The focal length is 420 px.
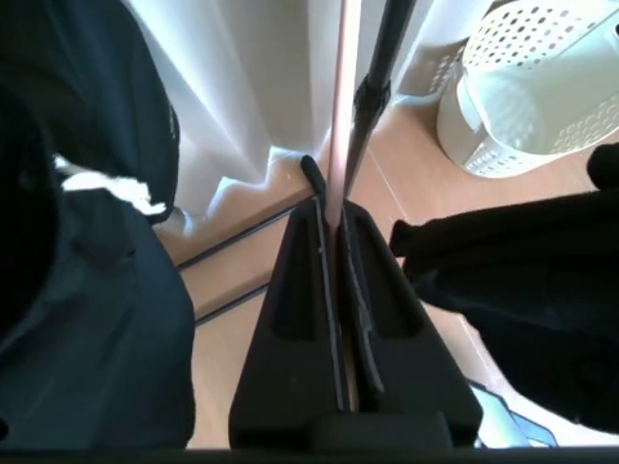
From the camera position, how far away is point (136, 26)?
454 millimetres

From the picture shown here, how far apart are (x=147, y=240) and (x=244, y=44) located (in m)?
0.389

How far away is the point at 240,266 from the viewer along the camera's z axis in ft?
4.016

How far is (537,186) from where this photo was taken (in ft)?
4.090

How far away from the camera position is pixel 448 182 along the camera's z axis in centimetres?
124.9

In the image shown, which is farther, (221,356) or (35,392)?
(221,356)

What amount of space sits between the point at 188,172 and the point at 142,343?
0.590 metres

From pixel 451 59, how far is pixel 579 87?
0.365 m

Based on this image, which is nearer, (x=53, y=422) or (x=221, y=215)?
(x=53, y=422)

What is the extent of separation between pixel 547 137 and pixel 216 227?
3.224ft

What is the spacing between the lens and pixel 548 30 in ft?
3.543

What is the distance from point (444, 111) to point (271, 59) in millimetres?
595

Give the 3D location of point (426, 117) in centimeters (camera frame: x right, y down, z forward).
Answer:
(35.0, -34.3, 127.8)

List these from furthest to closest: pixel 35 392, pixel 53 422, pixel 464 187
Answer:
pixel 464 187
pixel 53 422
pixel 35 392

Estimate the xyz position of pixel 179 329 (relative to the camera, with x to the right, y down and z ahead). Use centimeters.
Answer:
(-17.2, 12.9, 55.8)

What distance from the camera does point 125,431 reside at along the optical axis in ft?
1.411

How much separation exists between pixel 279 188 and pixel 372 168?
11.07 inches

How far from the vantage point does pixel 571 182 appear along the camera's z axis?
124.8cm

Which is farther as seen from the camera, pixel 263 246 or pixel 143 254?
pixel 263 246

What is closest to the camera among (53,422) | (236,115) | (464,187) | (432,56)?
(53,422)

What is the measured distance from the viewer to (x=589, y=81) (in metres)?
1.095

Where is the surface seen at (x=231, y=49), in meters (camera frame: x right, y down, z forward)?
(-0.126, -0.296, 0.682)

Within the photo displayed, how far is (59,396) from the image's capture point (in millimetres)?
342
